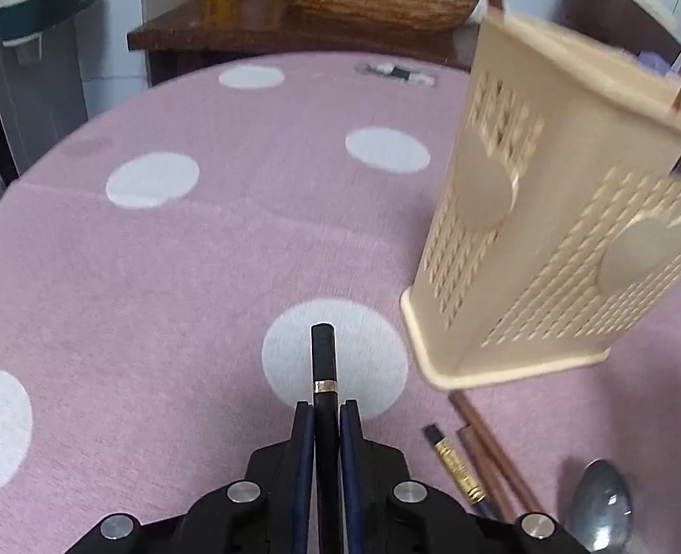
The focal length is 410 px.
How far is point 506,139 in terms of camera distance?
11.5cm

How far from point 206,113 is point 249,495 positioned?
34.3cm

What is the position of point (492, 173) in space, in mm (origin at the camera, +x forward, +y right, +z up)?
(126, 50, 34)

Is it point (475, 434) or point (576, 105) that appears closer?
point (576, 105)

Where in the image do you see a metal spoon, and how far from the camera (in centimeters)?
(605,503), 13.2 centimeters

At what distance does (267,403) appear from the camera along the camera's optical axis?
17.2 cm

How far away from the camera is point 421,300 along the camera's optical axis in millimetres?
201

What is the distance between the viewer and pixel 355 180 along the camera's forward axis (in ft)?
0.953

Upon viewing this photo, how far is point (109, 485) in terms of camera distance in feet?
0.442

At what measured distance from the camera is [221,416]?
0.542 ft

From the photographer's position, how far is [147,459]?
146mm

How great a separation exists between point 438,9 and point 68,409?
26.87 inches

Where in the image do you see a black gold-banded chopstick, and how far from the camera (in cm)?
(451, 456), 16.2 cm

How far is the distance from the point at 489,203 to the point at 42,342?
216 mm

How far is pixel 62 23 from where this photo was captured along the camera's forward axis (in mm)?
520

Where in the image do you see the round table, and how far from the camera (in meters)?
(166,274), 0.212 meters

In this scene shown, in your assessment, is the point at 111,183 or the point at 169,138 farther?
the point at 169,138

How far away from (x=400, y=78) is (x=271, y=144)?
22.9cm

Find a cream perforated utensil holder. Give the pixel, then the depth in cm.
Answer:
(568, 234), 11.4 cm

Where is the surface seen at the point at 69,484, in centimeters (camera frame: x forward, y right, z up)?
(13.0, -11.5, -8.6)

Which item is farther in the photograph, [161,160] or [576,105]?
[161,160]
